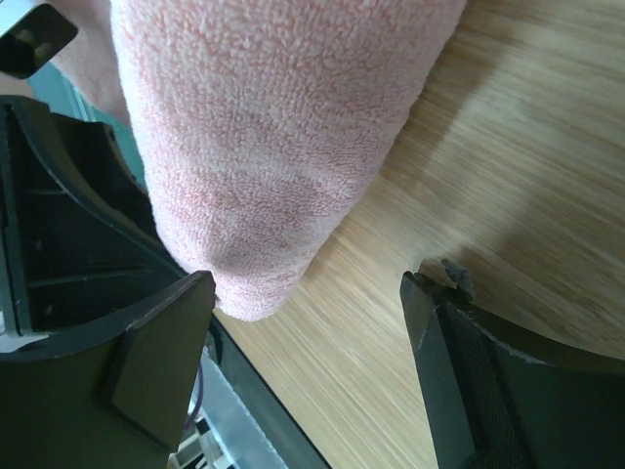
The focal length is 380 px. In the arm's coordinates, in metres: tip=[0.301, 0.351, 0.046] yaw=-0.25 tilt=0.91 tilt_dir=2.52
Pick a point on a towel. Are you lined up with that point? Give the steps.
Towel: pixel (266, 107)
Where the gripper would land if lowered vertically: (363, 250)
Error right in the image ~ 0.008 m (measured parallel to the ground, though from here the point appears left of the landing spot)
Error up in the image ~ 0.071 m
Image right, in the arm's axes = (cos(yaw), sin(yaw)) = (cos(-0.25), sin(-0.25)) = (0.969, -0.247)
Image up, in the arm's axes = (-sin(yaw), cos(yaw)) = (0.247, 0.969)
Move = error right * image right + error up * image up = 0.008 * (0.969, -0.247) + 0.071 * (0.247, 0.969) = (0.025, 0.067) m
New position = tip + move = (0.301, 0.351) + (0.025, 0.067) = (0.326, 0.418) m
Distance to move = sqrt(0.025**2 + 0.067**2) = 0.072 m
Lined up (within 0.02 m)? 0.072 >= 0.02, so no
